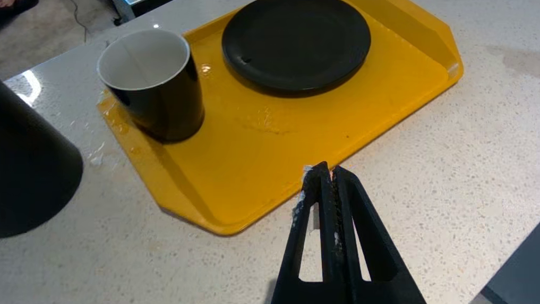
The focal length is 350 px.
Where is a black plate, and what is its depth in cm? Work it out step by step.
Location: (297, 38)
Edge pixels: (222, 43), (370, 43)
Apparent size = 370 - 222 = 148 px
Physical size ≈ 19.9 cm
Depth = focal length × physical size / apparent size = 350 × 19.9 / 148 = 47.1 cm
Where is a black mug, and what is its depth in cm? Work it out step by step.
Location: (146, 62)
Edge pixels: (126, 109), (192, 58)
Apparent size = √((192 - 126)² + (109 - 58)²) = 83 px
Physical size ≈ 8.2 cm
Depth = focal length × physical size / apparent size = 350 × 8.2 / 83 = 34.6 cm
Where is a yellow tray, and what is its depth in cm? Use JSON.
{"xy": [219, 177], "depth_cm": 38.3}
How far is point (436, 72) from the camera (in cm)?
46.0
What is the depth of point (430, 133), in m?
0.410
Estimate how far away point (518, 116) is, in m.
0.422
